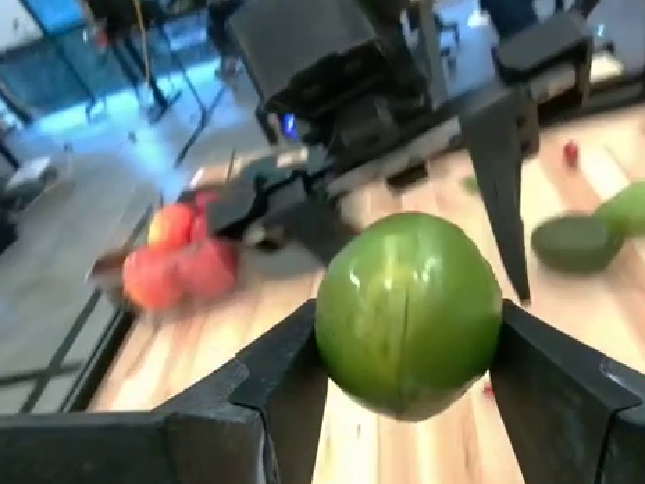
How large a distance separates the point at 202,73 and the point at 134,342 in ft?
14.553

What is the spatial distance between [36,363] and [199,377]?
2.033 meters

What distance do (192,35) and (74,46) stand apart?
127.4 cm

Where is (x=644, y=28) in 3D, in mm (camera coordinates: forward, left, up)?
(532, -408, 272)

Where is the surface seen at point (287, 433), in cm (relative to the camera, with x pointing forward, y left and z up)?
(7.1, 0.5, -3.0)

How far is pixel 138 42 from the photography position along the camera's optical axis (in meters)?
4.323

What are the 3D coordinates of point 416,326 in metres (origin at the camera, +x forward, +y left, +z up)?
(0.077, -0.016, -0.015)

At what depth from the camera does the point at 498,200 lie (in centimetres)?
17.8

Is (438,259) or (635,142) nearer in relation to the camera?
(438,259)

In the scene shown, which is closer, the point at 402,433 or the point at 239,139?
the point at 402,433

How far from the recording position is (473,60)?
290.3 centimetres

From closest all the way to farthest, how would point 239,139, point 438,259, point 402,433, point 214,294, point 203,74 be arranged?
point 438,259 → point 402,433 → point 214,294 → point 239,139 → point 203,74

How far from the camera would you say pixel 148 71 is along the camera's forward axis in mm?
4478

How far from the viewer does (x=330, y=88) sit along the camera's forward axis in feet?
0.588

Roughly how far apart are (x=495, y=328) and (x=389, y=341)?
0.024 metres

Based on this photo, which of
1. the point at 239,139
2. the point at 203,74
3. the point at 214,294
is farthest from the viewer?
the point at 203,74

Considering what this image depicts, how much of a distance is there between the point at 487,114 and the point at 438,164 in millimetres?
466

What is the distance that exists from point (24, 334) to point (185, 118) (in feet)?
7.941

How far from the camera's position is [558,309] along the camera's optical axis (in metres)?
0.380

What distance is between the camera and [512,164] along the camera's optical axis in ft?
0.573

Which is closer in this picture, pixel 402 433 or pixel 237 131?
pixel 402 433

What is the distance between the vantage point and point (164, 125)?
4241mm

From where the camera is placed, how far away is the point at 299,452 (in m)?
0.078
